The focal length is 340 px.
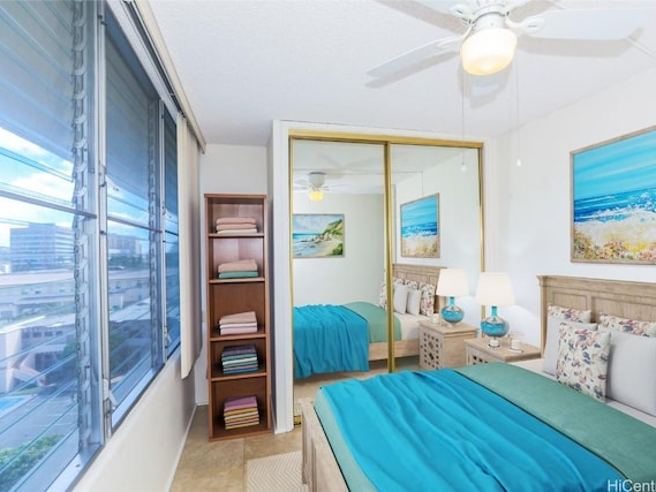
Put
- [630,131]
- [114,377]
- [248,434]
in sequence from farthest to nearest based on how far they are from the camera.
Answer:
1. [248,434]
2. [630,131]
3. [114,377]

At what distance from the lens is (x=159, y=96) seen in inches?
89.7

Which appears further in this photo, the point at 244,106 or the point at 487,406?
the point at 244,106

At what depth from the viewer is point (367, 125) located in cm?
302

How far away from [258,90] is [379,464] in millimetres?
2275

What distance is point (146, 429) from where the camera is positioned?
178 cm

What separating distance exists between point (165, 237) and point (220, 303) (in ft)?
2.84

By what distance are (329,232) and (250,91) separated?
4.65 ft

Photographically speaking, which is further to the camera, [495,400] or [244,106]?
[244,106]

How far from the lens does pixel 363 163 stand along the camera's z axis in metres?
3.25

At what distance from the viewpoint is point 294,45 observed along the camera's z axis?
182 centimetres

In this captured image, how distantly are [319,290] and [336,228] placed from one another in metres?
0.62

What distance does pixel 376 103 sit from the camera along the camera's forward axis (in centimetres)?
256

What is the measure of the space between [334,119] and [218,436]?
9.19 feet

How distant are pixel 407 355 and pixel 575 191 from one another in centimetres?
200

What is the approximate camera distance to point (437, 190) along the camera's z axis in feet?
11.3

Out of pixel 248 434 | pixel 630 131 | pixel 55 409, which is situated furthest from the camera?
pixel 248 434

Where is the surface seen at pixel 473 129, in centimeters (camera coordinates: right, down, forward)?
(137, -110, 316)

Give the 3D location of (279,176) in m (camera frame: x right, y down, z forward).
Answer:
(-0.41, -0.59, 2.87)

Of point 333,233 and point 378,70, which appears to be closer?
point 378,70

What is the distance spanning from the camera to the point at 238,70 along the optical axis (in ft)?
6.79

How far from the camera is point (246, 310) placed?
323 centimetres

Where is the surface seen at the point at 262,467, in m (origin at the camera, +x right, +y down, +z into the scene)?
(-0.46, 1.56, 2.40)
